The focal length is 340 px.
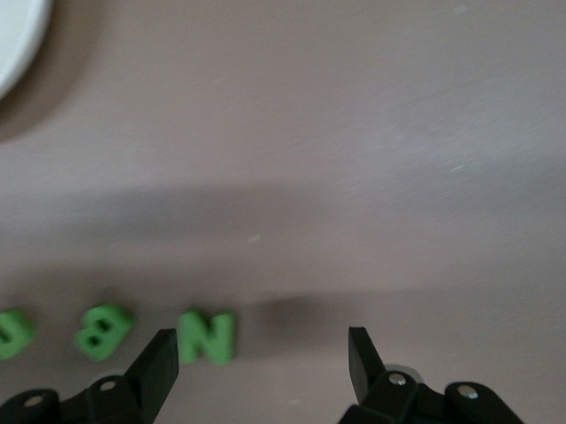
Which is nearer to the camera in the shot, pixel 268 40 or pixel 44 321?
pixel 268 40

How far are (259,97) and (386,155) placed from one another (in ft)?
0.262

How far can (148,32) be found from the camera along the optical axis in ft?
0.647

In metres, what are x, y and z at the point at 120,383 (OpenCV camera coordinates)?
(-0.052, 0.054, 0.108)

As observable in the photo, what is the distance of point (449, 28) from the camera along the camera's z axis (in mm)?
189

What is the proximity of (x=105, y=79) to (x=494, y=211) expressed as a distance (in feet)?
0.786

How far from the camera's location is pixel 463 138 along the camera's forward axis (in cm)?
19.3

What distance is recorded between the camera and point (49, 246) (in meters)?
0.211

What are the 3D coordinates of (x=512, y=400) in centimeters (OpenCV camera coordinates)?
(13.6, 11.2, 20.3)

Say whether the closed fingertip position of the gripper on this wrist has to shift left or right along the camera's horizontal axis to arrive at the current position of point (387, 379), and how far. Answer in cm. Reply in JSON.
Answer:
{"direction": "right", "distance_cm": 4.3}

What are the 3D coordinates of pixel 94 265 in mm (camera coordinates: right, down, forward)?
(-118, 32, 210)

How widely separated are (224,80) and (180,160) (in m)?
0.053

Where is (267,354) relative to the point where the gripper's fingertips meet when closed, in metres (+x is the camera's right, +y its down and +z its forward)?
(0.000, 0.027, 0.046)

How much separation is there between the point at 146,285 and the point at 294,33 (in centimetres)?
17.4

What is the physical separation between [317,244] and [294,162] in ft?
0.164

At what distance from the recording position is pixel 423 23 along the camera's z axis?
0.189 m

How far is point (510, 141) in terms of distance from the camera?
192 millimetres

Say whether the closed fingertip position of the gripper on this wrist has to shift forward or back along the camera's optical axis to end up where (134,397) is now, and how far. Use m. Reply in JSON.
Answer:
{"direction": "back", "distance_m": 0.053}

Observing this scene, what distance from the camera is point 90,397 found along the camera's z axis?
0.335 ft

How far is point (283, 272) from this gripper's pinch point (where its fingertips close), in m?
0.049

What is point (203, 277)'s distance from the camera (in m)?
0.207

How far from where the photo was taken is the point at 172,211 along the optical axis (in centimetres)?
20.5

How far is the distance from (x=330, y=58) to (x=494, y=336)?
18.9cm
